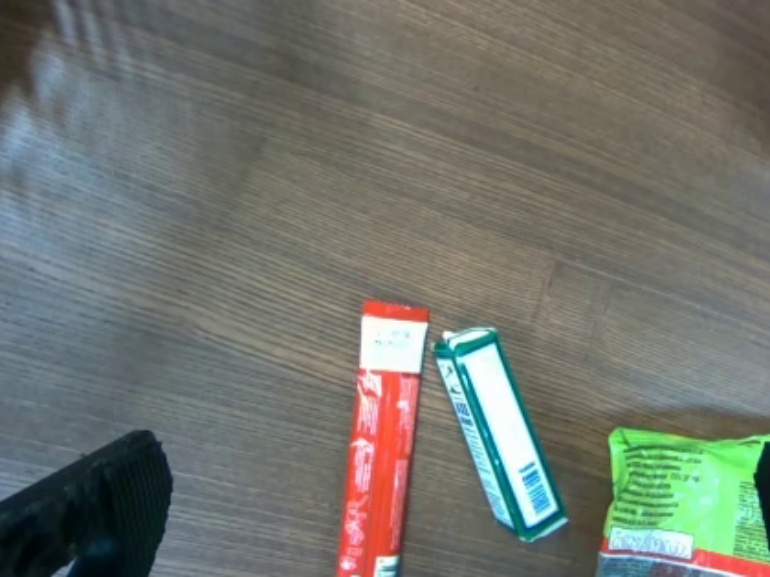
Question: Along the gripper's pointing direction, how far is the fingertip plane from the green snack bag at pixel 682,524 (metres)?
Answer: 0.142 m

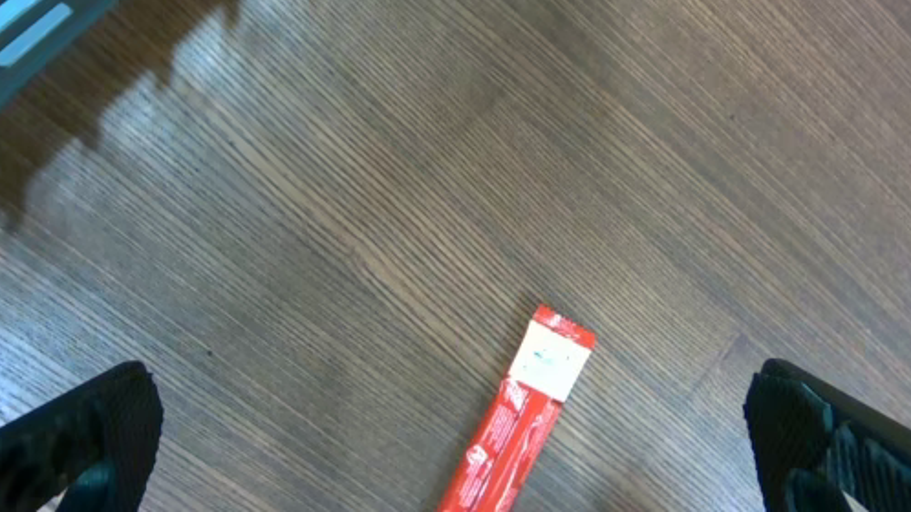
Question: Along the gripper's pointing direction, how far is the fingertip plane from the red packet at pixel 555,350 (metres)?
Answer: 0.127 m

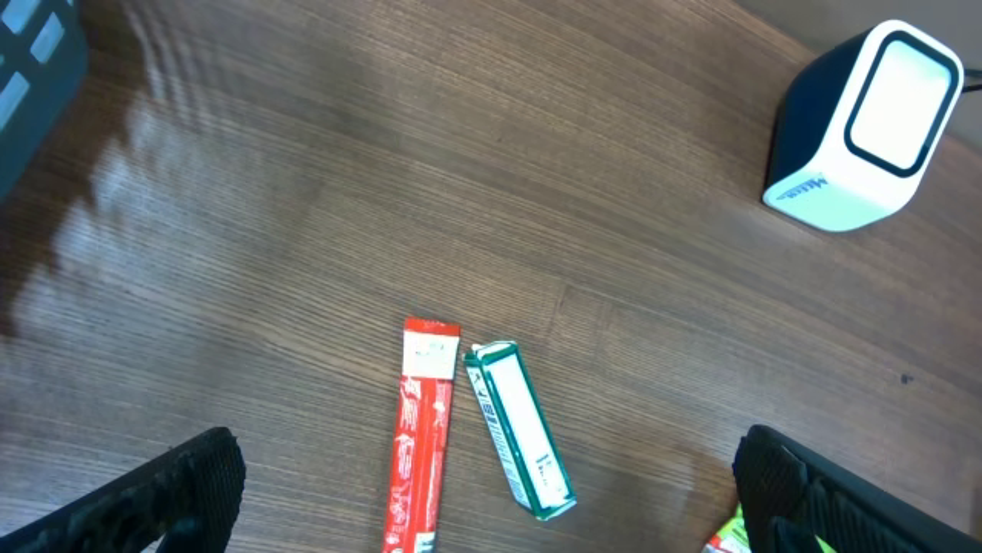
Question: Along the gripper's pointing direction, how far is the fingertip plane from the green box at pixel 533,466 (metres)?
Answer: 0.125 m

